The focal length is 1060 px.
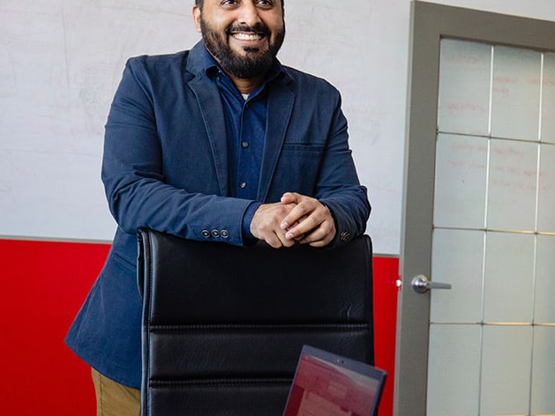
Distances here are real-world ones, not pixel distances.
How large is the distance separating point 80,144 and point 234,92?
1.54 meters

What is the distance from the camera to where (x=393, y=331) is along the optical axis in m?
4.34

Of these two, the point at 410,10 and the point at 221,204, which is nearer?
the point at 221,204

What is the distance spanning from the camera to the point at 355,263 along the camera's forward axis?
2012mm

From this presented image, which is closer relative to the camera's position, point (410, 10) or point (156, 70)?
point (156, 70)

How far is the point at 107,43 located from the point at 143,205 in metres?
1.83

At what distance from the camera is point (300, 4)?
13.7 feet

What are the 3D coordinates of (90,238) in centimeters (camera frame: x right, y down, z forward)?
(-66, 11, 388)

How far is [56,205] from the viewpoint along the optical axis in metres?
3.84

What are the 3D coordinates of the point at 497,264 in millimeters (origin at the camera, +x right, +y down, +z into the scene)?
(942, 244, 4460)

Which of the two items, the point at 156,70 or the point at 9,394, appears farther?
the point at 9,394

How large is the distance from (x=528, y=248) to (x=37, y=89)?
213 cm

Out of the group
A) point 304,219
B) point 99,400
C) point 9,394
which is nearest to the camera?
point 304,219

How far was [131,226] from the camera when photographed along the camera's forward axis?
2228mm

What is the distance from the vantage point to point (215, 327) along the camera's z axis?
1873 mm

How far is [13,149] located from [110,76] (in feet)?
1.42

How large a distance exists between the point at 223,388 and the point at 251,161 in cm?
72

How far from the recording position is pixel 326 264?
199 cm

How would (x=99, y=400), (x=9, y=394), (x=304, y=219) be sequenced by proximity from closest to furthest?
(x=304, y=219)
(x=99, y=400)
(x=9, y=394)

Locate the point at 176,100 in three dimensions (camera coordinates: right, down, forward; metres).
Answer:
(-0.22, -0.24, 2.39)

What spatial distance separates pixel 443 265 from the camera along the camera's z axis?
4.35 m

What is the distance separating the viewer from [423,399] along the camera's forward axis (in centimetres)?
424

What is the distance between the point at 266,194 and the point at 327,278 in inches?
18.4
